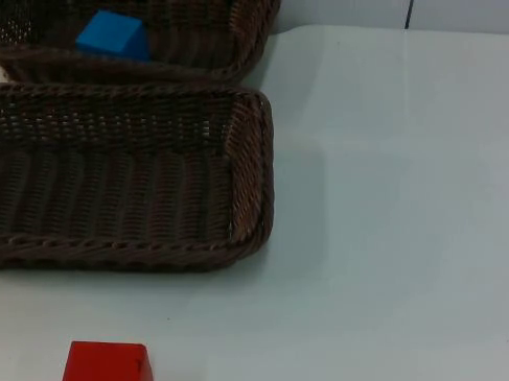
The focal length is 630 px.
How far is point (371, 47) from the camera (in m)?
0.692
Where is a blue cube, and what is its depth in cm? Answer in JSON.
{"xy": [117, 36], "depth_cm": 60.2}
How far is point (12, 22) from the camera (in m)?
0.663
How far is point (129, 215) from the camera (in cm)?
52.4
